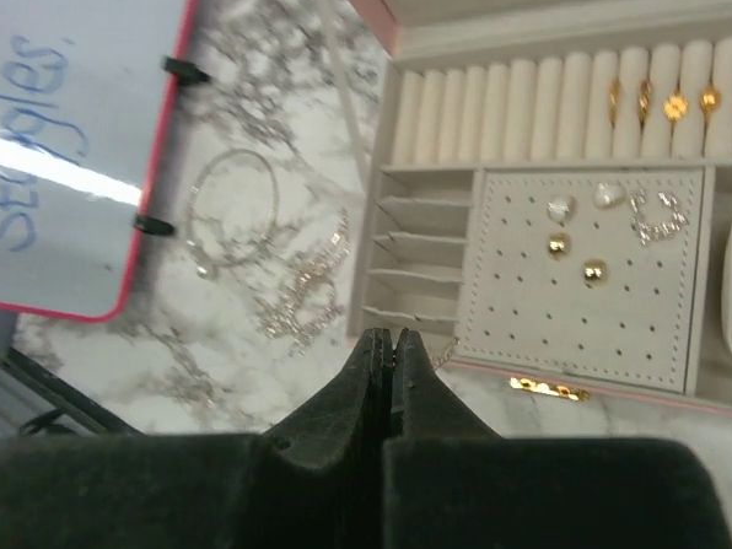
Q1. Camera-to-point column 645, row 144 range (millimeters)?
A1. 237

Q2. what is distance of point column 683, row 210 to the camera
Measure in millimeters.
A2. 217

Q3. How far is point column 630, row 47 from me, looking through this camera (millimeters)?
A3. 244

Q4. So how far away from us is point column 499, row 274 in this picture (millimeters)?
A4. 258

